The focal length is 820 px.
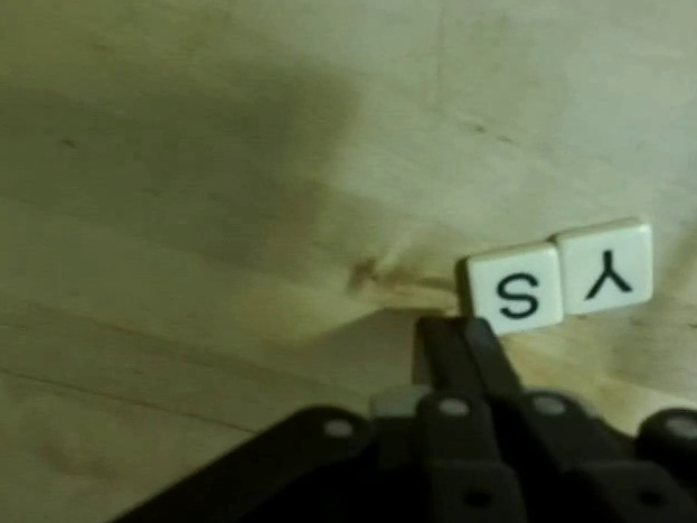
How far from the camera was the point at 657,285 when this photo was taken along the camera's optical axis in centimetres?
18.1

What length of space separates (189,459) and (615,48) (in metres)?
0.13

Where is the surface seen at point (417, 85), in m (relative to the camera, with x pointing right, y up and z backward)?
(0.013, 0.033, -0.156)

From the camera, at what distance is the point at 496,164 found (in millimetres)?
165

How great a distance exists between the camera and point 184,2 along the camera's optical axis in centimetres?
14.6

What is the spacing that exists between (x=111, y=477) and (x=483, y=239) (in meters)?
0.11

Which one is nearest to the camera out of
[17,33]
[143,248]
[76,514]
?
[17,33]

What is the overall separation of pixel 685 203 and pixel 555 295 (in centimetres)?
3.1

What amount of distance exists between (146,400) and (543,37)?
0.12 m

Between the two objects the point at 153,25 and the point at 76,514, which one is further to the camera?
the point at 76,514

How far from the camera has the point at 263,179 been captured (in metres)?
0.16

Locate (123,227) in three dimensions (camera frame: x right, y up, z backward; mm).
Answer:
(-46, 7, -166)

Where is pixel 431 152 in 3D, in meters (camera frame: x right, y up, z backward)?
(0.016, 0.021, -0.163)

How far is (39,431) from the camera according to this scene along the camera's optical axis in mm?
191

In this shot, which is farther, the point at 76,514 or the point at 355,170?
the point at 76,514

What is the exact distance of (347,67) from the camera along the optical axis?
0.504 feet

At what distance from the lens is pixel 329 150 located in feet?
0.53

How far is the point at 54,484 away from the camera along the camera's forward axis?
0.20 m

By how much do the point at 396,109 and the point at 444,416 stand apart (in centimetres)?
6.2

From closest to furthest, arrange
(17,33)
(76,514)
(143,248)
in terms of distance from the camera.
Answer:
(17,33) < (143,248) < (76,514)

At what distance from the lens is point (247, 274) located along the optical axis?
0.17 m

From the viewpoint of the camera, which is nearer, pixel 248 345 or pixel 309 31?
pixel 309 31
